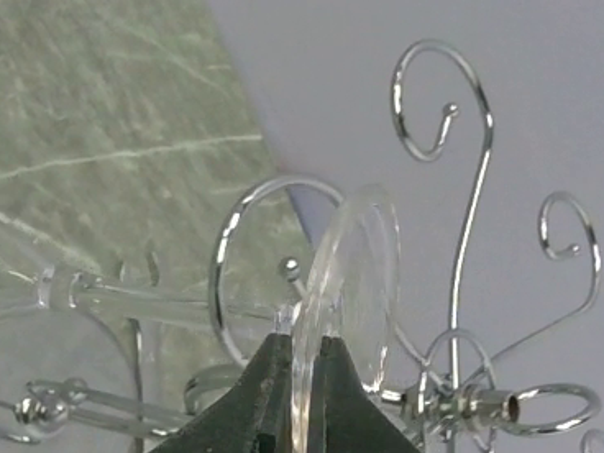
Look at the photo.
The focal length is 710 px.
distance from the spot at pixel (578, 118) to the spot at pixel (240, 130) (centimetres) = 29.3
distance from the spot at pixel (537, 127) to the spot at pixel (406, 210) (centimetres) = 14.5
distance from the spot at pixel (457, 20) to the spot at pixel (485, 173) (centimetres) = 11.8
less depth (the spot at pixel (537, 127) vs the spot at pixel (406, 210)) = spot at pixel (537, 127)
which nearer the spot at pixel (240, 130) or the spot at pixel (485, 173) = spot at pixel (485, 173)
